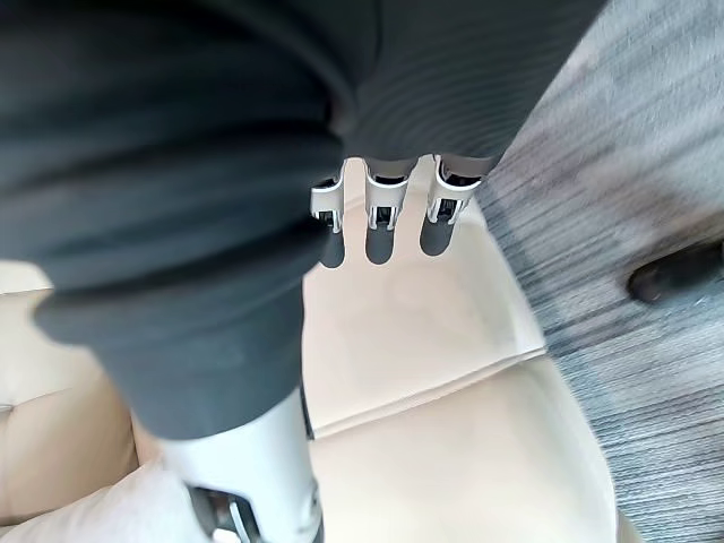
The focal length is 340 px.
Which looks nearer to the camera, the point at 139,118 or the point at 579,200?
the point at 139,118

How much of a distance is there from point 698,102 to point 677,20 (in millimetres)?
115

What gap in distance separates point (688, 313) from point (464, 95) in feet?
1.862

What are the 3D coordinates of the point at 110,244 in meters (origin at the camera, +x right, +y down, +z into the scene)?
(-0.032, -0.005, 0.045)

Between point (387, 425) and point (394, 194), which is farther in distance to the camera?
point (387, 425)

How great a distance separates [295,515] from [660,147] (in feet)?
1.996

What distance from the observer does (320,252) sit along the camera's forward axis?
0.065 metres

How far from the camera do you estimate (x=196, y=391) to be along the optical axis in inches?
2.24

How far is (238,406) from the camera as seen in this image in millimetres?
61

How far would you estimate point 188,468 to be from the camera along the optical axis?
64 millimetres

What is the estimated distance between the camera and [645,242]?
0.466 meters

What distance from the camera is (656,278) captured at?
44.9 cm

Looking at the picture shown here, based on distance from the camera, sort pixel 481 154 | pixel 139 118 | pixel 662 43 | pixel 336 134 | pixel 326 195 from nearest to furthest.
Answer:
pixel 139 118 → pixel 336 134 → pixel 481 154 → pixel 326 195 → pixel 662 43

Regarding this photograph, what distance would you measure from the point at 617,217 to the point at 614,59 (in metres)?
0.222

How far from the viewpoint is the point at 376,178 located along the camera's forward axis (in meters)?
0.145

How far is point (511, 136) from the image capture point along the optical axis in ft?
0.311

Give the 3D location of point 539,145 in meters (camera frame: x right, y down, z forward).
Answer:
(0.287, -0.218, 0.534)

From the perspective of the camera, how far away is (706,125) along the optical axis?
42.2 centimetres

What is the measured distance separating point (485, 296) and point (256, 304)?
32.4 cm

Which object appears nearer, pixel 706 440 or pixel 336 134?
pixel 336 134

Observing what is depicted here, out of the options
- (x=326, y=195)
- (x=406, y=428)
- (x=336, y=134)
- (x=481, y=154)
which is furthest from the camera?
(x=406, y=428)

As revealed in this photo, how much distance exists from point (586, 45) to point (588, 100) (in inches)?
3.15

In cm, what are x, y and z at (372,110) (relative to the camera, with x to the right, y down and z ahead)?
(0.4, -3.6, 6.9)
